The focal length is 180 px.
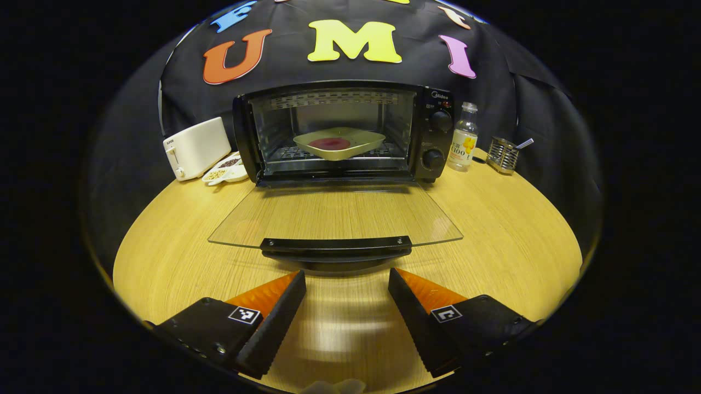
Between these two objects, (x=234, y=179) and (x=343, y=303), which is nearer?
(x=343, y=303)

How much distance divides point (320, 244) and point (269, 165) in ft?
0.646

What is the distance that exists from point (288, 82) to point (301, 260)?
23.28 inches

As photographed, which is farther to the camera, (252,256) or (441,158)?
(441,158)

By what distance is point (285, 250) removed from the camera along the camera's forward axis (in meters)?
0.134

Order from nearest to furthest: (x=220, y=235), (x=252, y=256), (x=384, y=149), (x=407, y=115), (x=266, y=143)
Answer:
1. (x=252, y=256)
2. (x=220, y=235)
3. (x=407, y=115)
4. (x=266, y=143)
5. (x=384, y=149)

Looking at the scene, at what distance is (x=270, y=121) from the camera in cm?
26.0

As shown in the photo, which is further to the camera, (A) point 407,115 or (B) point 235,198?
(B) point 235,198

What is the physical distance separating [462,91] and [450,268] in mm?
732

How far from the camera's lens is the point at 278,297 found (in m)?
0.095

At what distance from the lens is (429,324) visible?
6.1 centimetres

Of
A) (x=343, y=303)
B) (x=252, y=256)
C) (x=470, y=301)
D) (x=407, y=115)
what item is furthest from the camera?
(x=407, y=115)

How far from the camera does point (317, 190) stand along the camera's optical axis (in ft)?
0.903

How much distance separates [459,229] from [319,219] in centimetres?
18.4

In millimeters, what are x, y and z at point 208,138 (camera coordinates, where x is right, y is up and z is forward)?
(-388, 194, 339)

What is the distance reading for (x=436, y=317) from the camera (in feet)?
0.202

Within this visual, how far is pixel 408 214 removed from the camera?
0.730 ft

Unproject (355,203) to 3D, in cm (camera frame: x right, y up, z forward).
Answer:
(0.9, -0.5, 24.5)

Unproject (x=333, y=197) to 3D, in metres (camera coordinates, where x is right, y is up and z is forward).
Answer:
(-0.023, 0.005, 0.259)

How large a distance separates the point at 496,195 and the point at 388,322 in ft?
1.039

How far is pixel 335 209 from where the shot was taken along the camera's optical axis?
0.235 meters

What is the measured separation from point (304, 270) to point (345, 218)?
9.2 cm

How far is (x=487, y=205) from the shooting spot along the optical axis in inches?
8.98
